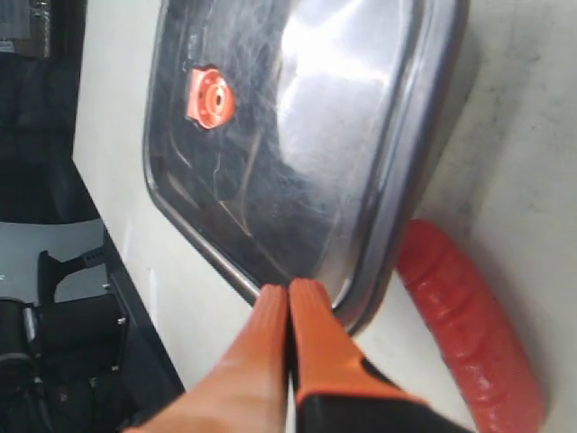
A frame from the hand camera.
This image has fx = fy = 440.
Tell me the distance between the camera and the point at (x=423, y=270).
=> Its depth is about 7.1 inches.
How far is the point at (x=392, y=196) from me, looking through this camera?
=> About 5.2 inches.
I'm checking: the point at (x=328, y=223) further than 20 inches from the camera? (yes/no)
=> no
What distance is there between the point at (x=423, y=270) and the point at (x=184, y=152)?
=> About 5.7 inches.
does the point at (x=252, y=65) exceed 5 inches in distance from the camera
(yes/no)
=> yes
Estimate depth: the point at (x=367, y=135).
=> It's about 5.5 inches away.
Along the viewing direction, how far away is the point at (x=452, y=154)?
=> Looks like 7.8 inches.
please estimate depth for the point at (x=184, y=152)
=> Somewhere near 9.9 inches.
